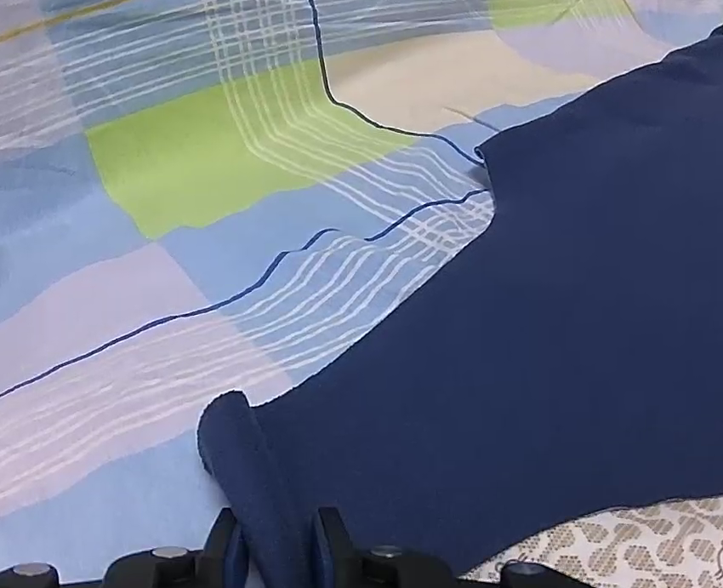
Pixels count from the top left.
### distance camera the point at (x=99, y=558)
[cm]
15.2

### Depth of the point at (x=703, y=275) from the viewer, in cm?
21.2

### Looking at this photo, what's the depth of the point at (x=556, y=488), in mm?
154

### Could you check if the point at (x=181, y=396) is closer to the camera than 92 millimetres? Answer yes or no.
No

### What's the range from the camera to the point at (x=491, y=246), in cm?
24.6

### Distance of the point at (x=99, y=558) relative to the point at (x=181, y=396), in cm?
6.5

